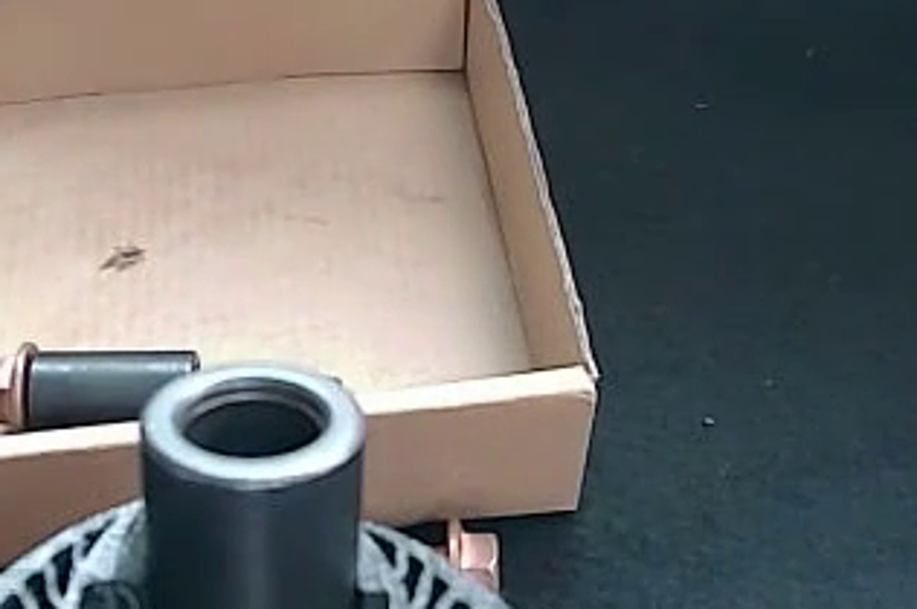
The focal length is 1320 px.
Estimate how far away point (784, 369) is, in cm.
29.3
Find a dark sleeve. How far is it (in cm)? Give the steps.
Location: (253, 555)
Edge pixels: (149, 582), (355, 582)
Span in the image = 355 - 149 = 206 px
True span: about 1.8 cm
Distance = focal length * true span / span in the image = 1320 * 1.8 / 206 = 11.5 cm
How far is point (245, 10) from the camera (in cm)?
34.4
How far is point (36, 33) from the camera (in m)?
0.346
